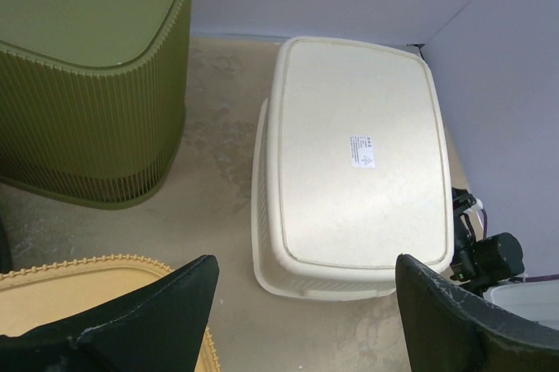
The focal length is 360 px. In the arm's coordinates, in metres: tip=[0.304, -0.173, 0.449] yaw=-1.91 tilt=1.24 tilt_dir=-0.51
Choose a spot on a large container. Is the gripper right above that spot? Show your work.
Large container: pixel (353, 196)
Where the gripper would land: (185, 313)
Gap right in the picture ≈ 0.169 m
Gap up in the picture ≈ 0.143 m
Picture right, in the arm's axes = (cos(yaw), sin(yaw)) = (cos(-1.91), sin(-1.91)) = (-0.333, -0.943)
Picture up, in the arm's axes = (-sin(yaw), cos(yaw)) = (0.943, -0.333)
Move = gap right × picture right + gap up × picture up = 0.169 × (-0.333, -0.943) + 0.143 × (0.943, -0.333) = (0.079, -0.207) m
Goal = tip + move = (0.304, -0.173) + (0.079, -0.207) = (0.383, -0.380) m
Length of the move = √(0.079² + (-0.207)²) = 0.222 m
Lined up (within 0.02 m)? 0.222 ≥ 0.02, so no
